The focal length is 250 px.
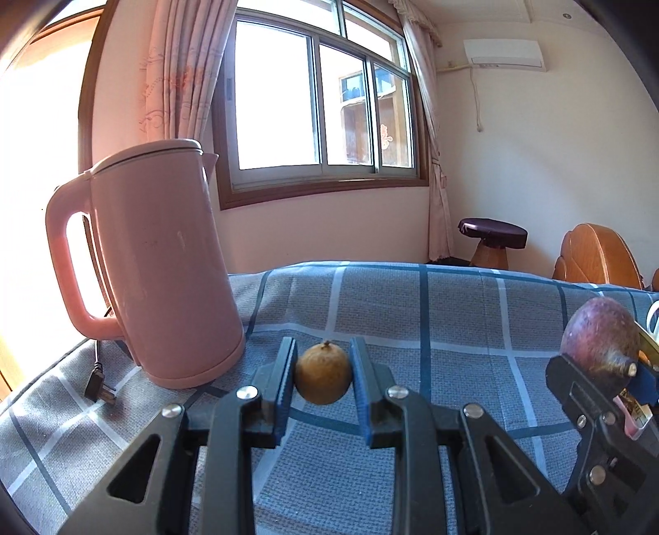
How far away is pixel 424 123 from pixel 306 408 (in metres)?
2.365

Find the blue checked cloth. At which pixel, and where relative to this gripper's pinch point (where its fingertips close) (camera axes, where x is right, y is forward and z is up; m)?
(453, 312), offset (0.149, 0.126, 0.000)

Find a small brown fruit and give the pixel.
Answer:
(323, 373)

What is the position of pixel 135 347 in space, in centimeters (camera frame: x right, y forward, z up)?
(-18.7, 19.6, -6.6)

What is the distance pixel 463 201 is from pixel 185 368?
256.9 centimetres

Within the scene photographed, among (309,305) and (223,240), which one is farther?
(223,240)

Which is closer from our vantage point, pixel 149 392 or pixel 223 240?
pixel 149 392

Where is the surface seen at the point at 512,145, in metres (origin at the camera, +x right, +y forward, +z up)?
(1.719, 1.529, 1.223)

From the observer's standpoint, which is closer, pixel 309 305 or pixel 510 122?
pixel 309 305

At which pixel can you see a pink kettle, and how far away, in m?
(161,263), 0.181 m

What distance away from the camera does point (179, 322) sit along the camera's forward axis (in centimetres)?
20.0

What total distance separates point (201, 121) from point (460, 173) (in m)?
2.266

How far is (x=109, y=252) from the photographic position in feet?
0.521

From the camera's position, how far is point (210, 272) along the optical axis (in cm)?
22.7

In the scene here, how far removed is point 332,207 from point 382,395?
4.350 feet

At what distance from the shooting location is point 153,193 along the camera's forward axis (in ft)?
0.527

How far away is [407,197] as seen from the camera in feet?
6.026

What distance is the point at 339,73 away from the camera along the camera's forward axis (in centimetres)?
120.7

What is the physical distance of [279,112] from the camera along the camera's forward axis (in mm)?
1049

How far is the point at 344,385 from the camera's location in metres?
0.100
